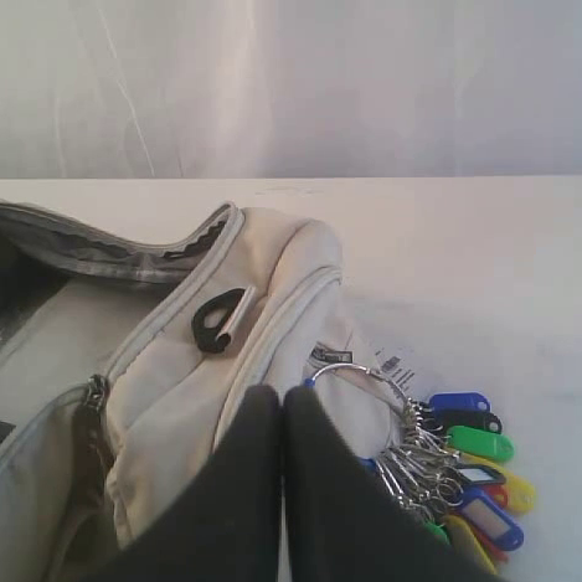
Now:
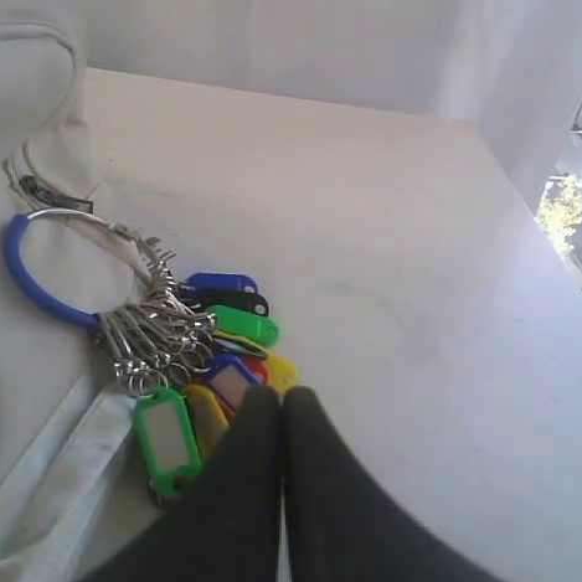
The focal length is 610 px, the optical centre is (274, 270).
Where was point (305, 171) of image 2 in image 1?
[522, 266]
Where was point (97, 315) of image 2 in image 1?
[372, 460]
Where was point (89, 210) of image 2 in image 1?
[350, 359]
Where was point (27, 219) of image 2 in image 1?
[313, 380]
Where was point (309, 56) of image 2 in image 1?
[515, 133]
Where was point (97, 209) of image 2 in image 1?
[355, 356]
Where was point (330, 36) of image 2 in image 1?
[535, 113]
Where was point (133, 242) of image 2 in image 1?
[385, 382]
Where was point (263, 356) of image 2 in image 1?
[503, 480]
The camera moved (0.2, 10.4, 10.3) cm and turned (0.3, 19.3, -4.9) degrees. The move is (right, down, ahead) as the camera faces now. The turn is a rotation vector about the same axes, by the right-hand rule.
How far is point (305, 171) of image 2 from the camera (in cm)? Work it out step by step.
Same point in image 1: (522, 266)
Lens distortion: small
With the camera's turn undone = (522, 266) rotated by (-0.3, -19.3, 4.9) degrees = (304, 281)
Disparity in y = 281 - 171 = 110 px
Pixels from centre = 281 - 270 = 11 px
Depth = (focal length · move down - pixels from centre · move ahead) / disparity = (610 · 10.4 - 11 · 10.3) / 110 = (6344 - 113.3) / 110 = 6230.7 / 110 = 56.6 cm
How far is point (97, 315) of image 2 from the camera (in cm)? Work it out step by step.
Same point in image 1: (372, 460)
Lens distortion: small
With the camera's turn undone = (372, 460) rotated by (-0.3, -19.3, 4.9) degrees = (148, 464)
Disparity in y = 464 - 315 = 149 px
Pixels from centre = 464 - 270 = 194 px
Depth = (focal length · move down - pixels from centre · move ahead) / disparity = (610 · 10.4 - 194 · 10.3) / 149 = (6344 - 1998.2) / 149 = 4345.8 / 149 = 29.2 cm
